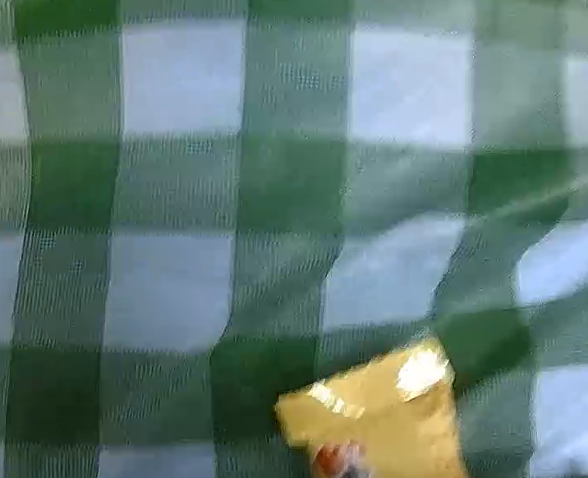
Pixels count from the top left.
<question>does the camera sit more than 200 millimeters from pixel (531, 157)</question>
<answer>No</answer>
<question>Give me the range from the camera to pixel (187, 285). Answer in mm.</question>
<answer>155</answer>
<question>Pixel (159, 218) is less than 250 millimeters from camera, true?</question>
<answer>Yes</answer>
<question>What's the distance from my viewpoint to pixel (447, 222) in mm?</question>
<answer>155</answer>
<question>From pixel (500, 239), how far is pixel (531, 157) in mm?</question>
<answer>25</answer>
